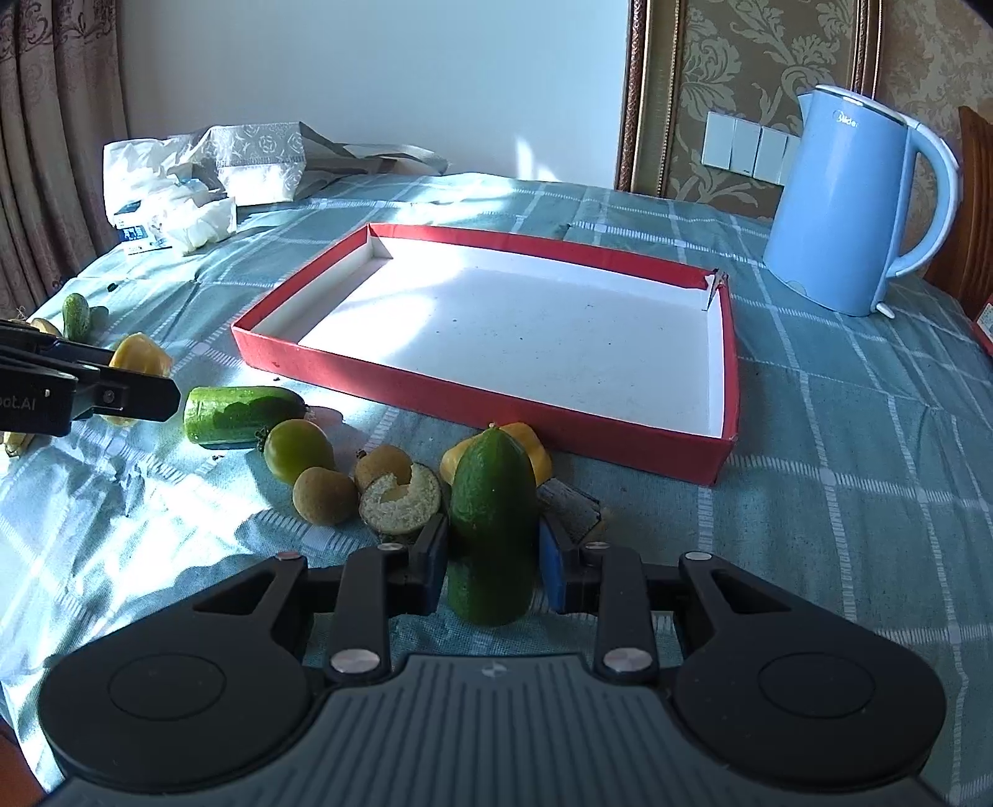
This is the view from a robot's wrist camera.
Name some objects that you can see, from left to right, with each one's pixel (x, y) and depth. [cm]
green tomato: [292, 447], 21.0 cm
brown kiwi: [321, 496], 19.7 cm
brown kiwi: [386, 459], 20.9 cm
green cucumber piece: [493, 507], 12.9 cm
red and white box: [622, 358], 29.9 cm

